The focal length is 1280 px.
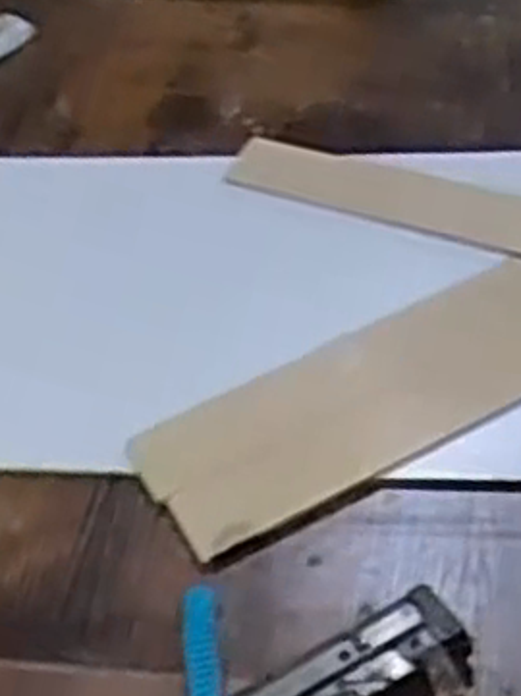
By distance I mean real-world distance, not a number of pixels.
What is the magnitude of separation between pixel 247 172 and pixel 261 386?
24.3 cm

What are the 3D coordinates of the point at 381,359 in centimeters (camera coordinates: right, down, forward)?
(7.4, 0.7, 78.8)

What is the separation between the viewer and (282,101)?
1041mm

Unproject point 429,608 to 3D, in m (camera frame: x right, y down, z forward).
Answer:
(0.088, 0.136, 0.674)

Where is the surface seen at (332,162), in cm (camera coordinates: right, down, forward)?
(5.4, -13.8, 94.3)

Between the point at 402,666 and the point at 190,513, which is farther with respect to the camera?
the point at 190,513

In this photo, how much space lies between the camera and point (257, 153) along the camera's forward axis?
960 mm

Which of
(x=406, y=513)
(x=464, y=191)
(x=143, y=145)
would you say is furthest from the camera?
(x=143, y=145)

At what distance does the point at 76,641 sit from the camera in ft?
2.423

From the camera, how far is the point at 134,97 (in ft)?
3.478

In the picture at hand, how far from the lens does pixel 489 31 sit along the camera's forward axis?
109.8 cm

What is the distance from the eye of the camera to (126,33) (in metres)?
1.109

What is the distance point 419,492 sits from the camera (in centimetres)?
74.0

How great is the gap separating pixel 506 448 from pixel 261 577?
0.161 meters

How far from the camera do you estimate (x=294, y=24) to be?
106.9cm

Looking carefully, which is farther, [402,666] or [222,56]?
[222,56]

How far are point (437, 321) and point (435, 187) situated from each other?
168mm

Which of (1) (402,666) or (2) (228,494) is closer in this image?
(1) (402,666)

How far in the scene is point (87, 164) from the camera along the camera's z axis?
38.66 inches

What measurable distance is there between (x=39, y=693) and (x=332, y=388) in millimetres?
245

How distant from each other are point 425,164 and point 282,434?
27.0 cm

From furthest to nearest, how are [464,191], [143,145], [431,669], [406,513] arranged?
[143,145]
[464,191]
[406,513]
[431,669]

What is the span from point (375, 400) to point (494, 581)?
0.466 ft
